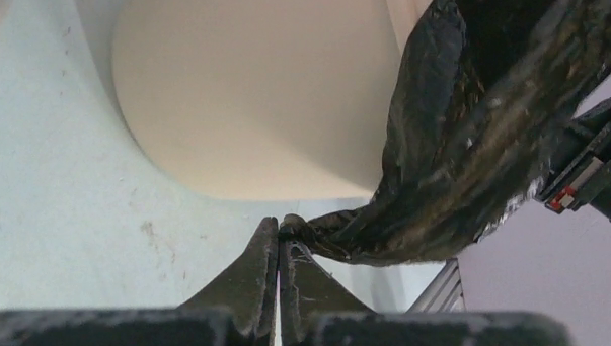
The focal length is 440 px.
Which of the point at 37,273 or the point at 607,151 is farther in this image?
the point at 607,151

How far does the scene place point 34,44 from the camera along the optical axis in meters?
0.274

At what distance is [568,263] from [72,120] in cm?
81.1

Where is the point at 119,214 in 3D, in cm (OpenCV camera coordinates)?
(-13.6, 3.1, 31.0)

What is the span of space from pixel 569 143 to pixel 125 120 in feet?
1.134

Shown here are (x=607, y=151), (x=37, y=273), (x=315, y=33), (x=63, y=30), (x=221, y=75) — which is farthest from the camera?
(x=607, y=151)

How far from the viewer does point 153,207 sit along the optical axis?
335mm

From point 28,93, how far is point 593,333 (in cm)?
91.5

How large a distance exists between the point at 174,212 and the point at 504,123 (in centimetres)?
27.4

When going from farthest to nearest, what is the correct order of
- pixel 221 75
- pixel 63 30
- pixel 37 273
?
pixel 63 30
pixel 37 273
pixel 221 75

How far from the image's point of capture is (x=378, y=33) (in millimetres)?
176

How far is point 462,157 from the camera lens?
142mm

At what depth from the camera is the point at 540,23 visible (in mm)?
142

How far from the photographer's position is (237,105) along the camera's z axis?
0.240m

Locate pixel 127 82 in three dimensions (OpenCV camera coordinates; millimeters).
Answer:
(-123, -63, 295)

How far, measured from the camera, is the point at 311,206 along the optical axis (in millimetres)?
502

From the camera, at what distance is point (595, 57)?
0.458ft

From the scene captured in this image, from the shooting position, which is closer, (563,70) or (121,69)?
(563,70)

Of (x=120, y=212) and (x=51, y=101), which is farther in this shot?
(x=120, y=212)

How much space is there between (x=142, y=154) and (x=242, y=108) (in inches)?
5.19

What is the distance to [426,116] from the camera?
151 millimetres

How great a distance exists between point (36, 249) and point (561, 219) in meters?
0.792

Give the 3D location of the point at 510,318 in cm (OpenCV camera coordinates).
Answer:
(1.6, 1.1, 3.4)
